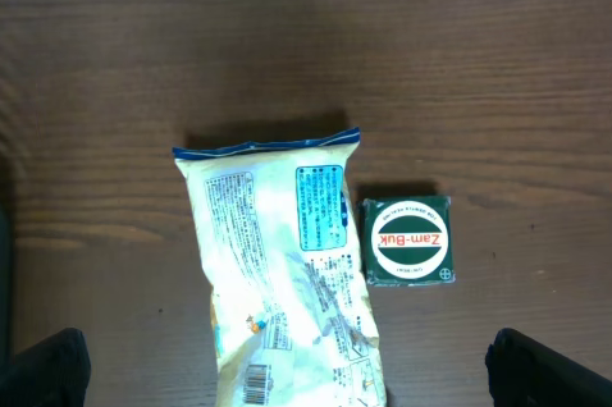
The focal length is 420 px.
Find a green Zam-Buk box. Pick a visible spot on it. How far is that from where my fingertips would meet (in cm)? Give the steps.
Where the fingertips would meet: pixel (280, 353), depth ≈ 9.5 cm
Green Zam-Buk box: pixel (407, 236), depth ≈ 29.8 cm
Ahead = object depth − fingertip depth = 29.8 − 9.5 = 20.3 cm
Right of the fingertips ≈ 8.9 cm
Down from the fingertips ≈ -1.3 cm
Total distance = √(ahead² + right² + down²) = √(20.3² + 8.9² + (-1.3)²) = 22.2 cm
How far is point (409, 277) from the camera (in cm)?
29.6
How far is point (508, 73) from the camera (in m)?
0.336
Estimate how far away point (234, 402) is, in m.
0.272
